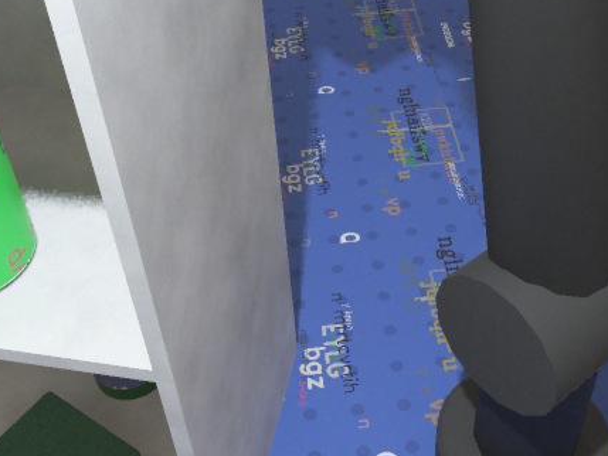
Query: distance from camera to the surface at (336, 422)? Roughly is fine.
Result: about 28 inches
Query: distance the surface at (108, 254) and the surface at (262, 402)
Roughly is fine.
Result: about 8 inches
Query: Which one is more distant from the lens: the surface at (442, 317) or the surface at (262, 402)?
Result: the surface at (262, 402)
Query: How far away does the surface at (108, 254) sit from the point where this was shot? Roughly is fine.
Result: about 19 inches
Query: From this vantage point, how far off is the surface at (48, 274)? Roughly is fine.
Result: about 19 inches
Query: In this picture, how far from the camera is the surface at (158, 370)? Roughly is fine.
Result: about 17 inches
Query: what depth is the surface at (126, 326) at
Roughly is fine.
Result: about 18 inches
